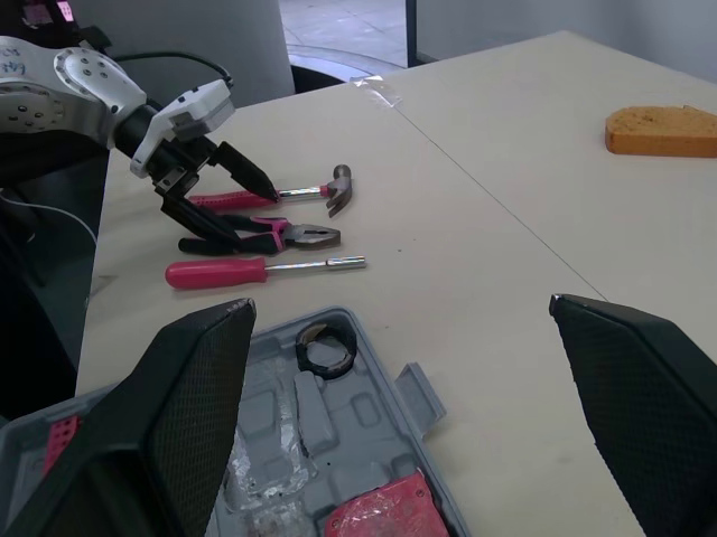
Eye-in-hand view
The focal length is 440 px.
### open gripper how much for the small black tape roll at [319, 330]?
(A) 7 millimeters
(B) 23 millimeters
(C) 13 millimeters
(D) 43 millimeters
D

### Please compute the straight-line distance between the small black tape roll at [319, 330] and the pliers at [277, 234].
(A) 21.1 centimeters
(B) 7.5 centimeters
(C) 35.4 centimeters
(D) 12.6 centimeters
D

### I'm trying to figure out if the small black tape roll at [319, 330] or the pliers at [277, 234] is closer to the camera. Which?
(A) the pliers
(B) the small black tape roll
B

